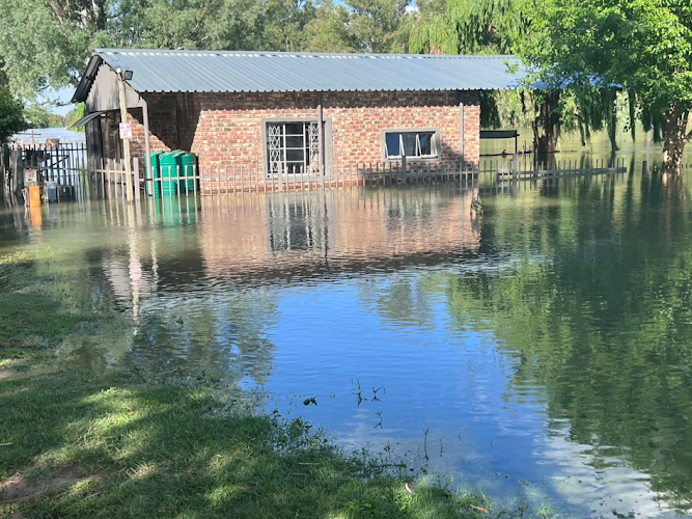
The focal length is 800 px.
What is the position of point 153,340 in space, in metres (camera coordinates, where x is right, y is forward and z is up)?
(-2.17, 9.08, -0.92)

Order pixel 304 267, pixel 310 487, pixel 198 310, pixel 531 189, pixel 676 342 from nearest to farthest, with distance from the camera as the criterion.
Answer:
pixel 310 487, pixel 676 342, pixel 198 310, pixel 304 267, pixel 531 189

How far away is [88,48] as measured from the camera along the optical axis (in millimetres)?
44642

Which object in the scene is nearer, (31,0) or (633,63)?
(633,63)

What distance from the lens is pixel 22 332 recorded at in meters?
9.34

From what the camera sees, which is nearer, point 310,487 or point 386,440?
point 310,487

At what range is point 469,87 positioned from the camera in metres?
31.0

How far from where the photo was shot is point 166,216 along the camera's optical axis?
20859 mm

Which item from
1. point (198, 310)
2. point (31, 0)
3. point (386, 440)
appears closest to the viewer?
point (386, 440)

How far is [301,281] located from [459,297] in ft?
8.54

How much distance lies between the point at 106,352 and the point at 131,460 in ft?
10.2

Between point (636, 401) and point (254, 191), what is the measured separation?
22.2 metres

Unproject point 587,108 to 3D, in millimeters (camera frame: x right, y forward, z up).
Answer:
(9705, 32129, 6061)

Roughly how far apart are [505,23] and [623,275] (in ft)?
105

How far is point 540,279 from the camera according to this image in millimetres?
12048

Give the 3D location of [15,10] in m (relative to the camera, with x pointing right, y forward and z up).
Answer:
(-17.68, 43.26, 13.28)

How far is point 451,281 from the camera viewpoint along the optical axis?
12.1 meters

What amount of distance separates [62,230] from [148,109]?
12.3 meters

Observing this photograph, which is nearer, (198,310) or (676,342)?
(676,342)

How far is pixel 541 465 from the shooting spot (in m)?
5.72

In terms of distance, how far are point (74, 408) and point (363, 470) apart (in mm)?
2638

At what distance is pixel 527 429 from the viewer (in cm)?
638

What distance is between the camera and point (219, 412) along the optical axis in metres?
6.77
